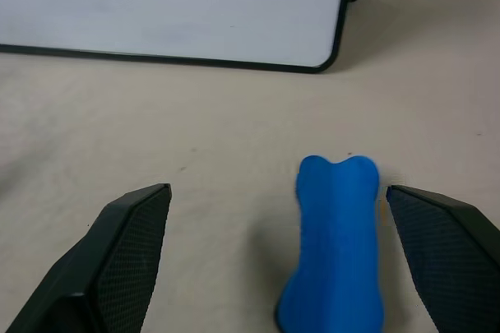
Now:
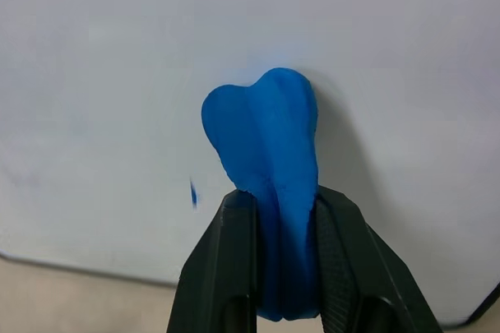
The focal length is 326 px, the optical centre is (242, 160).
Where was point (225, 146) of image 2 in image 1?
moved
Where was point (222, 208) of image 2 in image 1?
on the gripper
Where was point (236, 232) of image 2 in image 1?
on the gripper
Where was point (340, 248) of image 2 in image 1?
on the gripper
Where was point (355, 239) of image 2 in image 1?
on the gripper
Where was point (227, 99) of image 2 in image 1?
moved
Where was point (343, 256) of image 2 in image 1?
on the gripper
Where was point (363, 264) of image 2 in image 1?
on the gripper
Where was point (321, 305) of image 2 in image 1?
on the gripper
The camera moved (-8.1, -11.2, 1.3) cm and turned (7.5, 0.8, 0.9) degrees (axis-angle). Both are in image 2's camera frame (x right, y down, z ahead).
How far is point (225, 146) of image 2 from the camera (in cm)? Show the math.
Same point in image 1: it moved, so can't triangulate
Estimated depth ~ 9.7 cm
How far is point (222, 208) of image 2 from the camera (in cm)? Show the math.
Same point in image 1: it moves with the camera, so can't triangulate
Estimated depth ~ 8.1 cm
